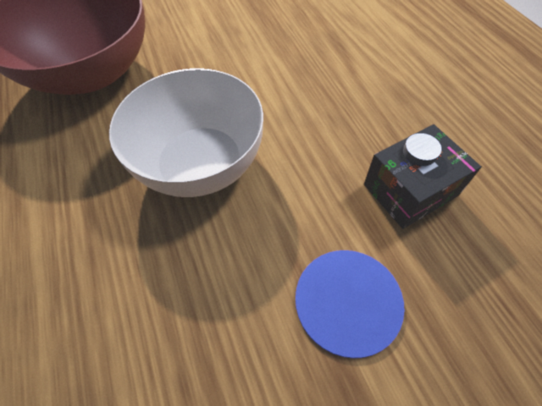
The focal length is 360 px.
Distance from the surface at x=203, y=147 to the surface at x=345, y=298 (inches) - 9.0 inches
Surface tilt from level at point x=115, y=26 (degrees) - 46 deg
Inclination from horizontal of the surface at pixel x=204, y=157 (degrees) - 0 deg
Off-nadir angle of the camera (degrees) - 31 deg
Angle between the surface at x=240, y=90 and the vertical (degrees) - 7 deg
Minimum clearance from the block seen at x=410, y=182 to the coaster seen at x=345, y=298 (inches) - 1.9 inches
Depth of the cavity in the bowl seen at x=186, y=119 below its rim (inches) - 2.4 inches
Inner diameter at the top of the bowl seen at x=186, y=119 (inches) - 5.9 inches
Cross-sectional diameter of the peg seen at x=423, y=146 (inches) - 1.3 inches
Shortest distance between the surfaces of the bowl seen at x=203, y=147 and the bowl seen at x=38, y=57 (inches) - 2.4 inches
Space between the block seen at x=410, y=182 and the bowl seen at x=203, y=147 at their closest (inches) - 4.4 inches
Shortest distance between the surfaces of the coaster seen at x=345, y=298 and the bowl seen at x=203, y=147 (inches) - 4.3 inches
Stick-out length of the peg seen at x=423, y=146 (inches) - 0.4 inches
